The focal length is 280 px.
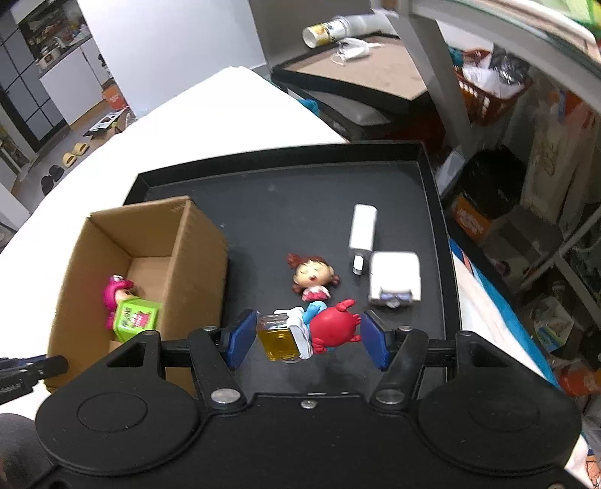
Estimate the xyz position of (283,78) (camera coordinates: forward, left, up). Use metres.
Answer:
(0.510, 0.053, 0.358)

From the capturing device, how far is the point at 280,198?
1.047 ft

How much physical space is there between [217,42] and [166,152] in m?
1.20

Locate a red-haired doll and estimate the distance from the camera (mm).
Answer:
(313, 276), 238 mm

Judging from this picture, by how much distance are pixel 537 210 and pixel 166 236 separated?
60.7 cm

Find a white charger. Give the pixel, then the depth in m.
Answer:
(362, 233), 0.245 m

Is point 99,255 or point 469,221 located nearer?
point 99,255

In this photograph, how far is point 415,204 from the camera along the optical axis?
0.946ft

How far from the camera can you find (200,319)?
20.6 centimetres

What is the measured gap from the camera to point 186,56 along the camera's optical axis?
1112 millimetres

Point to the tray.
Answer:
[285,196]

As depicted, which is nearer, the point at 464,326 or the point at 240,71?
the point at 464,326

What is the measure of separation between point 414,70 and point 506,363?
2.064 ft

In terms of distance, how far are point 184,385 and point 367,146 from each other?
0.30 meters

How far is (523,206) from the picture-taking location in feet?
1.43

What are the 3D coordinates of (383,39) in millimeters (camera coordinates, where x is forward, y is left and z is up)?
(625, -217, 606)

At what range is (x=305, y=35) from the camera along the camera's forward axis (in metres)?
0.59

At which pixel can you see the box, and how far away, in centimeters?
(195,240), 21.0 centimeters

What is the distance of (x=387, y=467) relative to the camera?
0.118 feet

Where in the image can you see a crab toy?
(332,329)

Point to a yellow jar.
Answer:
(277,336)

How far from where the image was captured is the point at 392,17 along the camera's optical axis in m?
0.21

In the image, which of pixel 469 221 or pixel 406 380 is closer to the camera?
pixel 406 380
